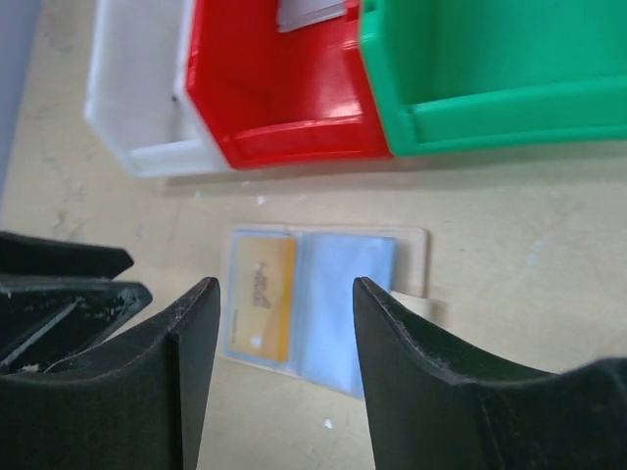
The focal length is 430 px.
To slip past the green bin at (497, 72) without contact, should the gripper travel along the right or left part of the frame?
left
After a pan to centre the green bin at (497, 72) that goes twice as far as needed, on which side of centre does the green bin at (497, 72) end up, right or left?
left
